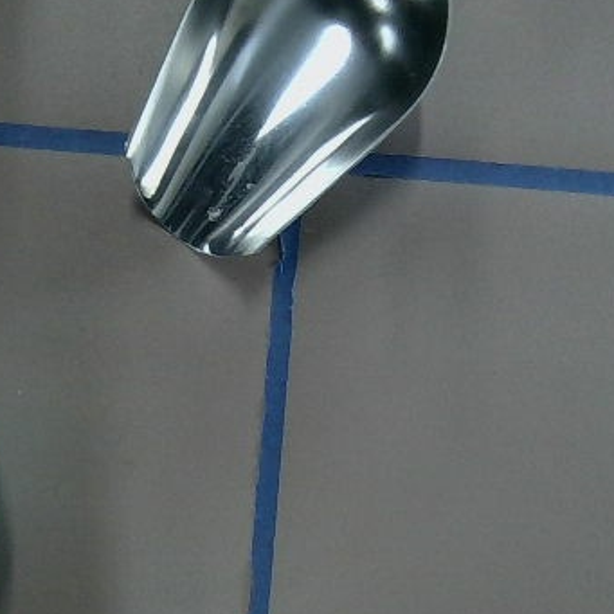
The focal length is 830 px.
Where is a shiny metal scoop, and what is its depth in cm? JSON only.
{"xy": [288, 101], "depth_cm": 34.1}
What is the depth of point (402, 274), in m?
0.37
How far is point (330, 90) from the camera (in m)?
0.34
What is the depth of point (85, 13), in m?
0.36
